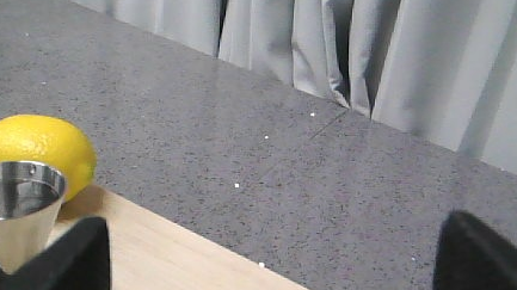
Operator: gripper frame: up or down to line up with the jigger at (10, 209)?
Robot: down
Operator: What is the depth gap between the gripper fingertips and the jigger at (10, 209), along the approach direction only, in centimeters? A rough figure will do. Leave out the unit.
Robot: 14
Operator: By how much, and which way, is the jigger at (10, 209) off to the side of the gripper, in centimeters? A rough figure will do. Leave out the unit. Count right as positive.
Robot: -13
